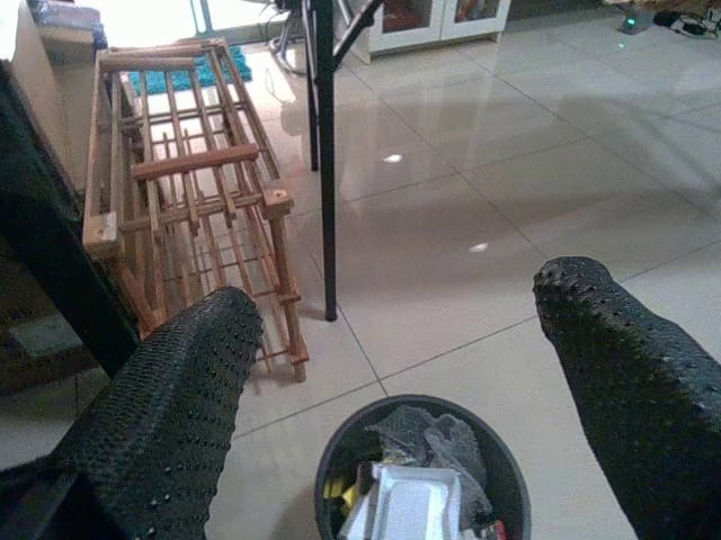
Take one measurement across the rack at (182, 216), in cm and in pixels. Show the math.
Actual span ≈ 23.7 cm
Opposite edges: (84, 226), (291, 206)
Apparent span = √((291 - 84)² + (226 - 206)²) = 208 px
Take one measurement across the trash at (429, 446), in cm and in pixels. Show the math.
Actual span ≈ 15.6 cm
Opposite edges: (391, 413), (485, 495)
Apparent span = √((485 - 391)² + (495 - 413)²) = 125 px
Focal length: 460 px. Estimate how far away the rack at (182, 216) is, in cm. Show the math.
Depth = focal length · actual span / apparent span = 460 · 23.7 / 208 = 52.4 cm
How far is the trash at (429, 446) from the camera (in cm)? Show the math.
Depth = focal length · actual span / apparent span = 460 · 15.6 / 125 = 57.4 cm
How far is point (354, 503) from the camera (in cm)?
65.6
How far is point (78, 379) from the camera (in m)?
0.866
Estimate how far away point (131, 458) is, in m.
0.064
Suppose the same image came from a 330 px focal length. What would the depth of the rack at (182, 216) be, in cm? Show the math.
Depth = focal length · actual span / apparent span = 330 · 23.7 / 208 = 37.6 cm
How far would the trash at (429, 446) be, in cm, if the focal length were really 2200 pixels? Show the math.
Depth = focal length · actual span / apparent span = 2200 · 15.6 / 125 = 274.6 cm
